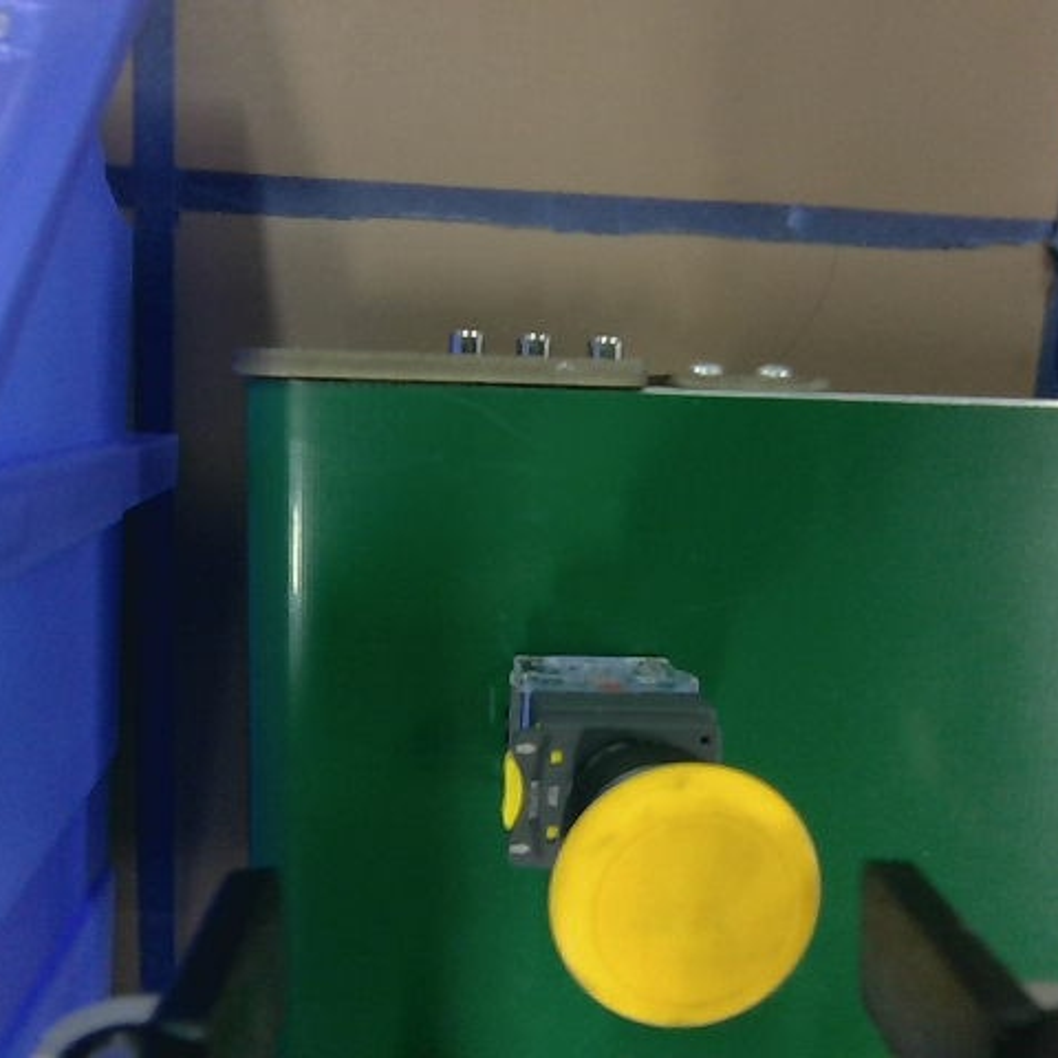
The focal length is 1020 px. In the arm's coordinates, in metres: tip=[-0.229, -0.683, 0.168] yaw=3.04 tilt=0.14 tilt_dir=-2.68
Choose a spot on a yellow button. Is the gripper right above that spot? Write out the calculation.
Yellow button: at (686, 876)
Going straight down, the gripper lands at: (563, 899)
Gap right in the image ≈ 0.018 m
Gap up in the image ≈ 0.005 m
Image right, in the arm's axes = (cos(yaw), sin(yaw)) = (cos(3.04), sin(3.04)) = (-0.995, 0.101)
Image up, in the arm's axes = (-sin(yaw), cos(yaw)) = (-0.101, -0.995)
Move = gap right · image right + gap up · image up = 0.018 · (-0.995, 0.101) + 0.005 · (-0.101, -0.995) = (-0.018, -0.003) m
New position = tip + move = (-0.229, -0.683) + (-0.018, -0.003) = (-0.247, -0.686) m
Length of the move = √((-0.018)² + (-0.003)²) = 0.018 m
Lined up (within 0.02 m)? 0.018 < 0.02, so yes
